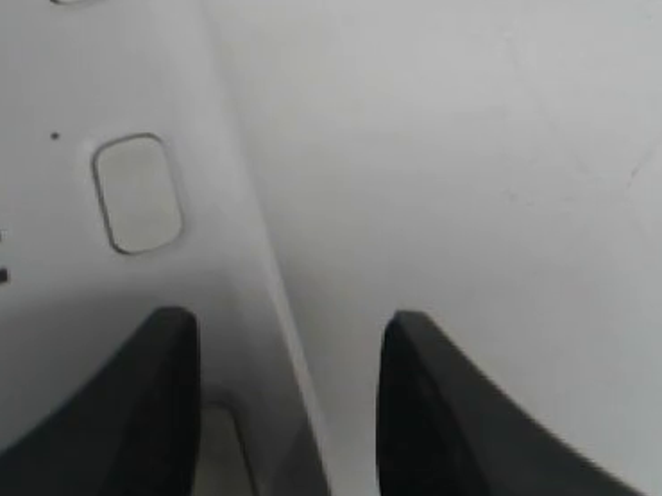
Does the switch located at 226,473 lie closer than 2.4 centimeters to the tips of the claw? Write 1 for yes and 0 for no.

1

